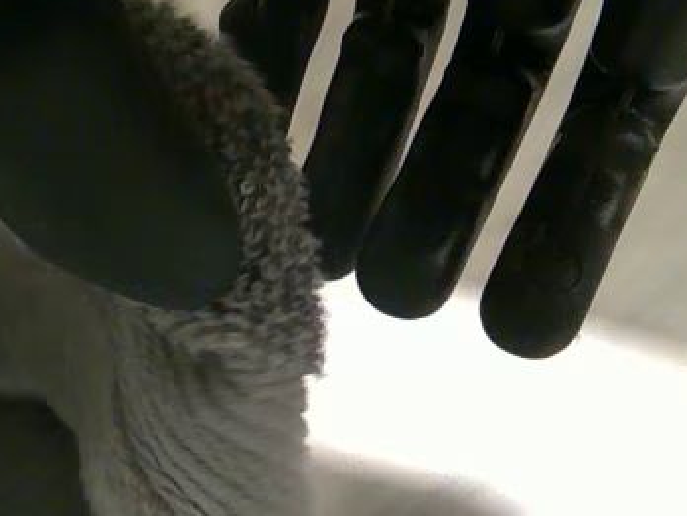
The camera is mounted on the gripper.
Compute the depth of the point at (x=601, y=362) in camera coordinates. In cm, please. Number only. 55.8
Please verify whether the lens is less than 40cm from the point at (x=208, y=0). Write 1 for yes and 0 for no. 0
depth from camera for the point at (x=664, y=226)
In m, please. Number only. 0.607
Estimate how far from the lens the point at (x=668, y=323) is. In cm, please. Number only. 61.8
